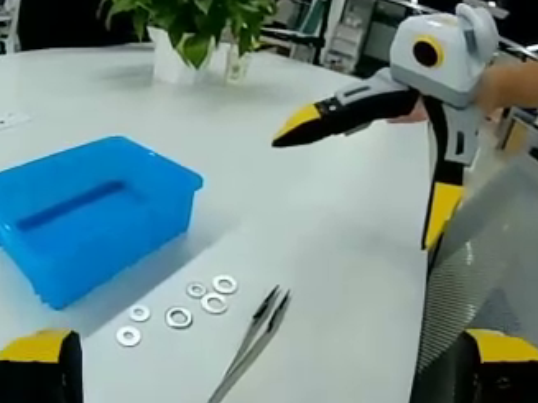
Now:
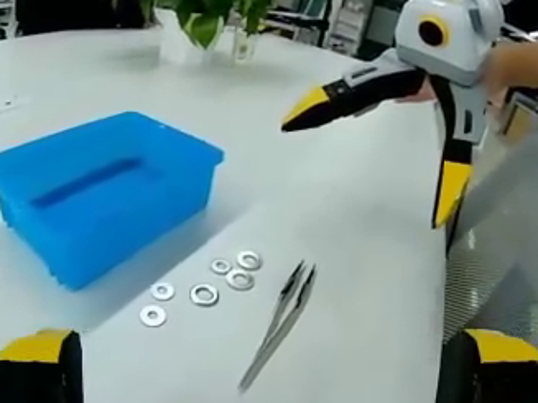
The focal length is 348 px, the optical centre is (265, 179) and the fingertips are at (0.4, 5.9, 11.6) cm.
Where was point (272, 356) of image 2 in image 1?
[241, 378]
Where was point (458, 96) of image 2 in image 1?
[450, 117]
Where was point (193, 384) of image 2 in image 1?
[167, 402]
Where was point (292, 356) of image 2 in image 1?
[265, 375]
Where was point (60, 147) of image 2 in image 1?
[47, 170]
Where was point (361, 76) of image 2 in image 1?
[353, 94]
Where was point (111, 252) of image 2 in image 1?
[92, 273]
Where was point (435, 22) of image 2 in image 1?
[430, 42]
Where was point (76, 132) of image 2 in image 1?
[64, 156]
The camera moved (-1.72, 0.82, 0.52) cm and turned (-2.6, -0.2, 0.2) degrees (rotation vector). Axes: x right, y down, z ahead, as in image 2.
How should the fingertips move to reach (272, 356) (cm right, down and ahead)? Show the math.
Same point in image 1: (241, 378)
Lens distortion: too large to triangulate
Estimated depth ≈ 18.7 cm
Right of the camera ≈ 0.4 cm
Down from the camera ≈ 10.5 cm
Offset = (right, down, depth) − fingertips = (0.4, 10.5, 18.7) − (0.4, 5.9, 11.6) = (0.0, 4.6, 7.1) cm
Between the fingers? no
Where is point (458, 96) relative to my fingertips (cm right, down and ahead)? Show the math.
Same point in image 1: (450, 117)
Lens distortion: too large to triangulate
Estimated depth ≈ 24.1 cm
Right of the camera ≈ 15.3 cm
Down from the camera ≈ -6.6 cm
Offset = (right, down, depth) − fingertips = (15.3, -6.6, 24.1) − (0.4, 5.9, 11.6) = (14.9, -12.5, 12.5) cm
Between the fingers? no
